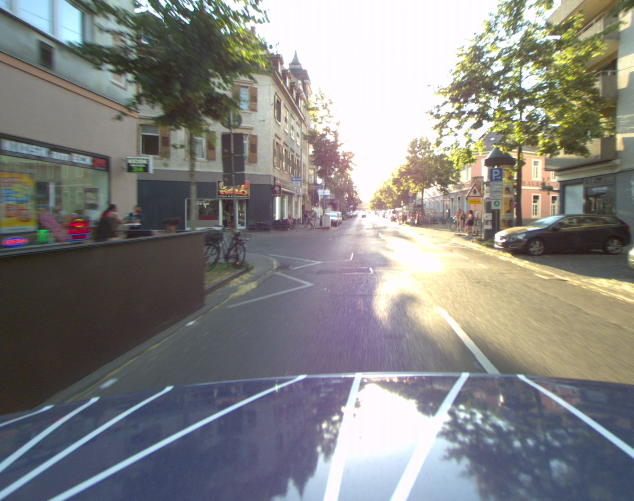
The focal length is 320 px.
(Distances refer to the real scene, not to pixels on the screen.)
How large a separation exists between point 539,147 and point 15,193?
15.3m

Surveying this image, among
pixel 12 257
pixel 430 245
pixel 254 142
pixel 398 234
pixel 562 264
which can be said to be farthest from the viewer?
pixel 254 142

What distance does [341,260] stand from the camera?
1105 centimetres

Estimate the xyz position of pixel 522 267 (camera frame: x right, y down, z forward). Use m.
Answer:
(6.39, 0.55, 9.07)

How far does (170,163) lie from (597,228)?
23.8m

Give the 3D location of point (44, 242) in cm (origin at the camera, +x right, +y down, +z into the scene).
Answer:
(-592, -24, 790)

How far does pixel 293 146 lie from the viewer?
103 feet

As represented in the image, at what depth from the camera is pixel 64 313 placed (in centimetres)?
322

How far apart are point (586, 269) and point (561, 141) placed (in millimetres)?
4789

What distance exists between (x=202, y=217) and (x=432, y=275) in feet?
62.8

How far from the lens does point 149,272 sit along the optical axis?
4.29 metres

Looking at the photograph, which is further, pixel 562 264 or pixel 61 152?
pixel 562 264

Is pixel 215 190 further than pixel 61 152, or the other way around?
pixel 215 190

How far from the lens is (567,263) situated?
9.42m

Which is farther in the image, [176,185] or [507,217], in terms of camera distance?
[176,185]

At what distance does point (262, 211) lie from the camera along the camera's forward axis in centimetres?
2427

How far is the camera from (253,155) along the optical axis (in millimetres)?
23567

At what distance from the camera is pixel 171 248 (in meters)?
4.70

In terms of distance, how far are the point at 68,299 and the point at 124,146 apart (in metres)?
8.20

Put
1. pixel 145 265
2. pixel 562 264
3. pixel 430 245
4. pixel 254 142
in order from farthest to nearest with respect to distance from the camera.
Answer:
1. pixel 254 142
2. pixel 430 245
3. pixel 562 264
4. pixel 145 265

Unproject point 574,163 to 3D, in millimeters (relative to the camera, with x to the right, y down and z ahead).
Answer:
(13889, -4603, 14836)

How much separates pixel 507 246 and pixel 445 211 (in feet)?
121

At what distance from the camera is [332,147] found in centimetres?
2754
